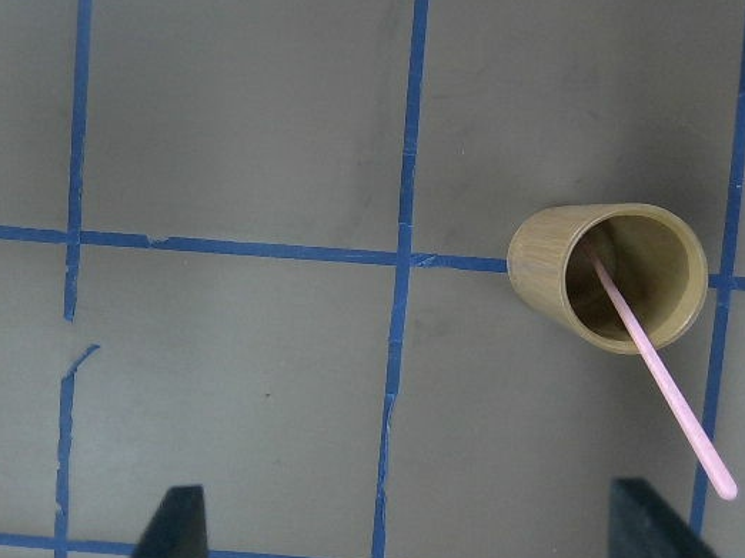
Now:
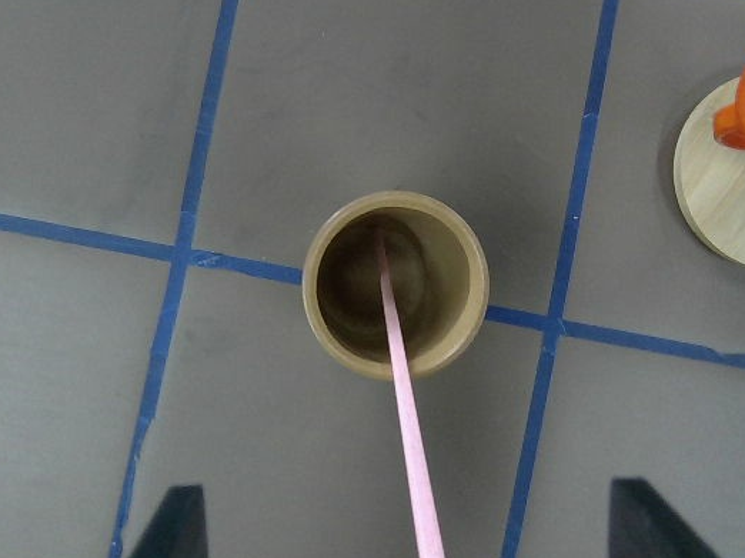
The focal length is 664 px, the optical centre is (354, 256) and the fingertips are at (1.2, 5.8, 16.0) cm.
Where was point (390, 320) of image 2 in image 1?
[618, 303]
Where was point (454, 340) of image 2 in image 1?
[682, 316]
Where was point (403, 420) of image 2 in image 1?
[663, 385]
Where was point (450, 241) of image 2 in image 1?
[664, 235]
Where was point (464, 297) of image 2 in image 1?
[681, 279]
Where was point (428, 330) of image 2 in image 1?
[643, 305]
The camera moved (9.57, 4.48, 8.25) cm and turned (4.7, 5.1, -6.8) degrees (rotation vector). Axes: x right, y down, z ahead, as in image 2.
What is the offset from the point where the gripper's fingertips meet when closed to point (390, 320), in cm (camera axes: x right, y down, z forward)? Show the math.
Match in image 1: (618, 303)
Lens distortion: small
Corrected for the turn = (618, 303) rotated by (-4.7, -5.1, 6.8) degrees = (544, 383)
Parallax in x = 544 - 390 = 154 px
Pixels from centre = 544 - 354 = 190 px
Depth = (focal length * move right - pixels from centre * move ahead) / parallax = (664 * 9.57 - 190 * 8.25) / 154 = (6354.48 - 1567.5) / 154 = 4786.98 / 154 = 31.1 cm
Right of the camera = (x - centre x) * depth / focal length = (390 - 354) * 31.1 / 664 = 1.7 cm
Down from the camera = (y - centre y) * depth / focal length = (320 - 256) * 31.1 / 664 = 3.0 cm
Offset = (right, down, depth) - fingertips = (1.7, 3.0, 31.1) - (1.2, 5.8, 16.0) = (0.5, -2.8, 15.1) cm
Between the fingers? no
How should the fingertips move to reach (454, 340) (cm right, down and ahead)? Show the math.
Match in image 1: (682, 316)
Lens distortion: small
Corrected for the turn = (682, 316) rotated by (-4.7, -5.1, 6.8) degrees = (603, 402)
Parallax in x = 603 - 454 = 149 px
Pixels from centre = 603 - 354 = 249 px
Depth = (focal length * move right - pixels from centre * move ahead) / parallax = (664 * 9.57 - 249 * 8.25) / 149 = (6354.48 - 2054.25) / 149 = 4300.23 / 149 = 28.9 cm
Right of the camera = (x - centre x) * depth / focal length = (454 - 354) * 28.9 / 664 = 4.4 cm
Down from the camera = (y - centre y) * depth / focal length = (340 - 256) * 28.9 / 664 = 3.7 cm
Offset = (right, down, depth) - fingertips = (4.4, 3.7, 28.9) - (1.2, 5.8, 16.0) = (3.2, -2.1, 12.9) cm
Between the fingers? no
